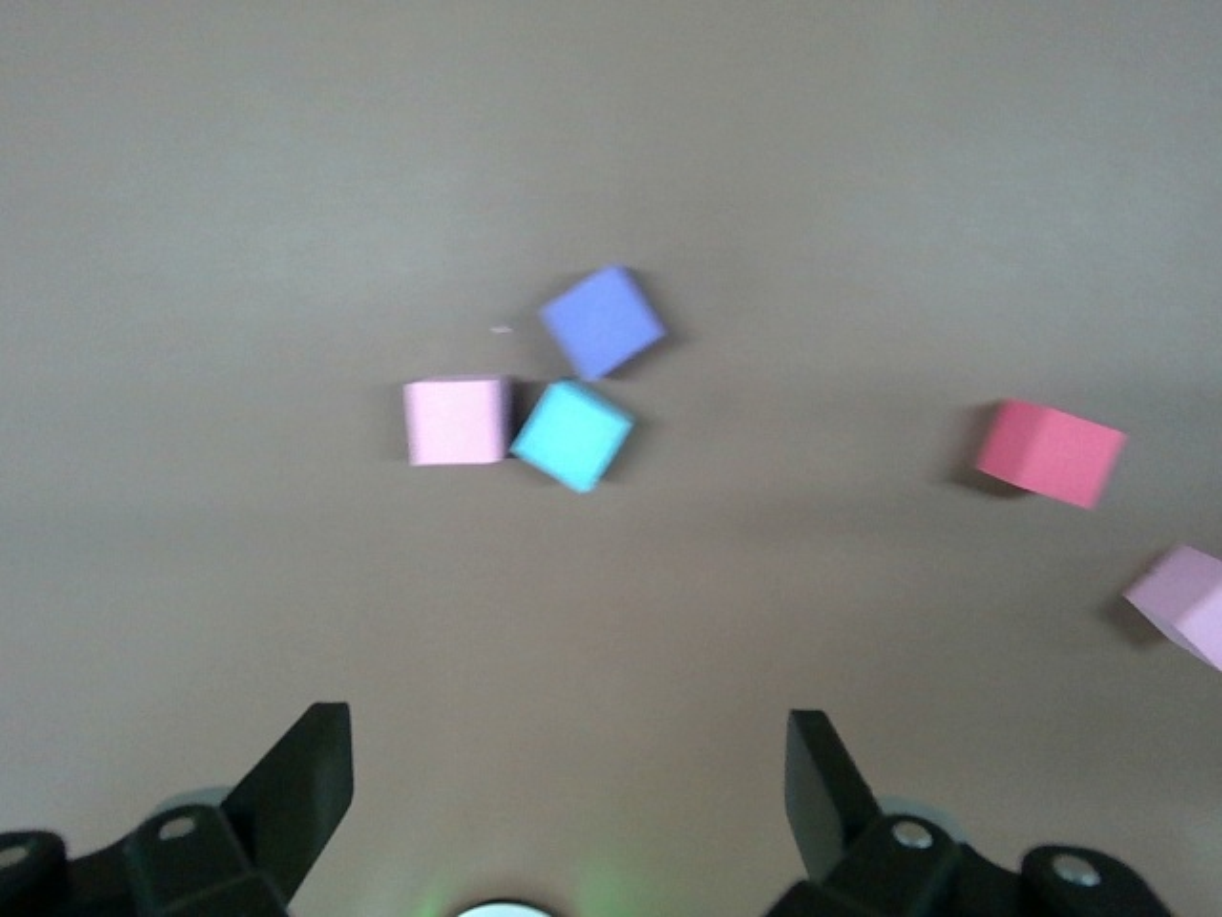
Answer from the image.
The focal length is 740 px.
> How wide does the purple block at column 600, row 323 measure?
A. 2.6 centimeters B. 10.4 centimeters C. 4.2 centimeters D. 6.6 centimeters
D.
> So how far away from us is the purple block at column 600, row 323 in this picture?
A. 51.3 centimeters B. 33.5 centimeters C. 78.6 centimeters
A.
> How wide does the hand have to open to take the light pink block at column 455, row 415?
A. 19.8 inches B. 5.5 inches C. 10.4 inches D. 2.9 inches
D.
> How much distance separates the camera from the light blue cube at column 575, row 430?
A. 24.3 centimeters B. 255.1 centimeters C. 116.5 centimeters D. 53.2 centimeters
D.
